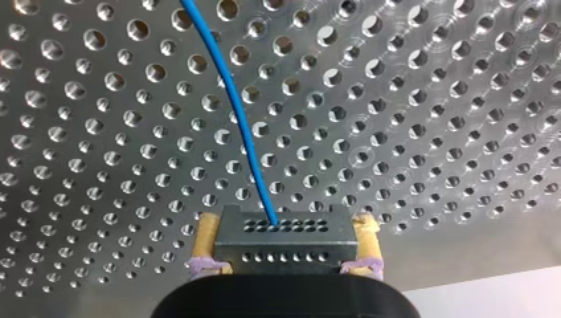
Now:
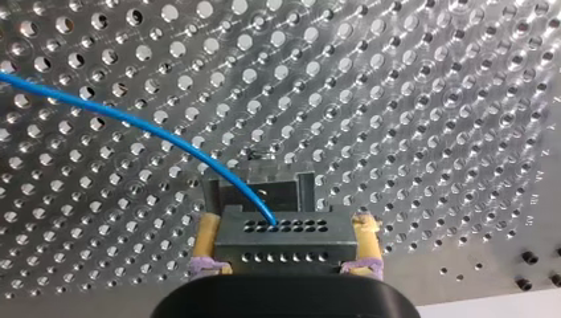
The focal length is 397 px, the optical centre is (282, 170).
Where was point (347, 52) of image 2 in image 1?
out of view
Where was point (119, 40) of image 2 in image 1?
out of view
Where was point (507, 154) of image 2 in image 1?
out of view
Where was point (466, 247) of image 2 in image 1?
out of view
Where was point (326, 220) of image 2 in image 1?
on the gripper
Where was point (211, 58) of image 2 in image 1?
out of view
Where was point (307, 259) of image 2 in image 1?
moved
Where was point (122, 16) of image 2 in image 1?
out of view
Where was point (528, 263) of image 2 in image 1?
out of view
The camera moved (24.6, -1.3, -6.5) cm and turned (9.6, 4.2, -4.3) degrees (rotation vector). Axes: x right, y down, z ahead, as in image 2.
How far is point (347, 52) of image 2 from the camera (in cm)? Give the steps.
In image 1: out of view, so can't triangulate
Depth by eye ≈ 24.2 cm
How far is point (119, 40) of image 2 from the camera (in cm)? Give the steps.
In image 1: out of view, so can't triangulate
Depth by eye ≈ 23.2 cm
